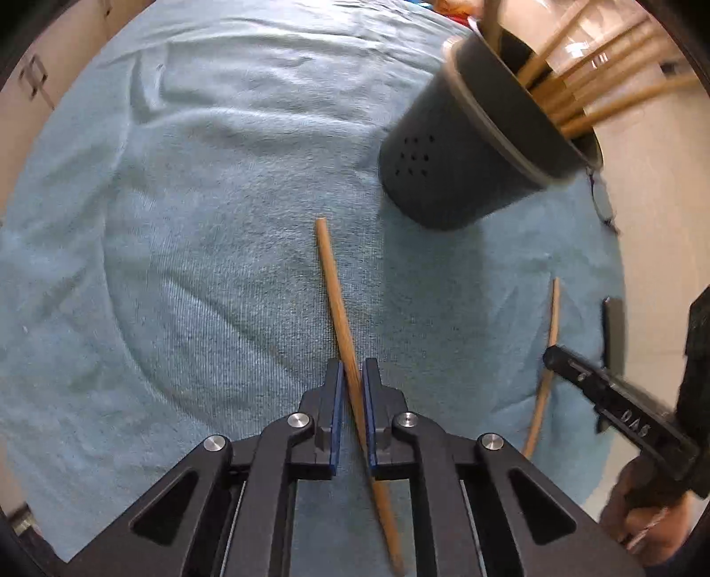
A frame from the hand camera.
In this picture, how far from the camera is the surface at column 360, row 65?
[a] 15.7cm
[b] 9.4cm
a
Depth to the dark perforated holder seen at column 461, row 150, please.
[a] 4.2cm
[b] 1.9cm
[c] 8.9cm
c
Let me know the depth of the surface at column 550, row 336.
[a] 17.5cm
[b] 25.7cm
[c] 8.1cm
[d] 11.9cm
a
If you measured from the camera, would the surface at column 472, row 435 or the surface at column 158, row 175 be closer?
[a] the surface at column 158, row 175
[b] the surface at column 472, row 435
a
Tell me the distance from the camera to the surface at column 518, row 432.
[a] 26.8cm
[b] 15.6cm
b
